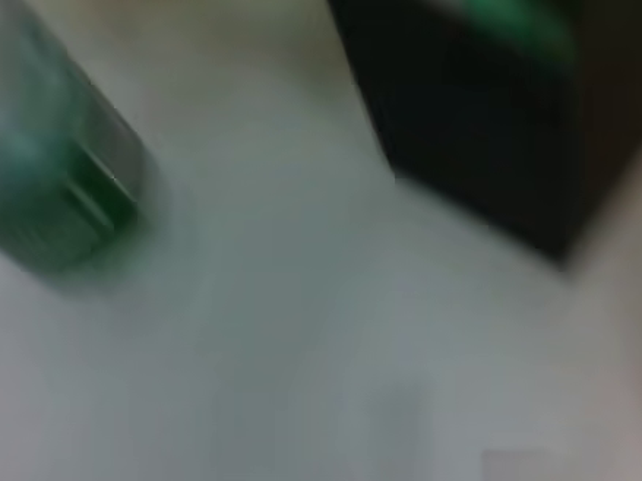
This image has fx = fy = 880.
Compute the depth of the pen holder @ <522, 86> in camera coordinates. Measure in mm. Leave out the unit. 211
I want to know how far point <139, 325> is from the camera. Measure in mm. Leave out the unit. 326
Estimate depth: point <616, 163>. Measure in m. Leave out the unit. 0.264
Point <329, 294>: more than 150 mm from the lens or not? Yep
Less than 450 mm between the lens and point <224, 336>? Yep
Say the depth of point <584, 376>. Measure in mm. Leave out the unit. 274
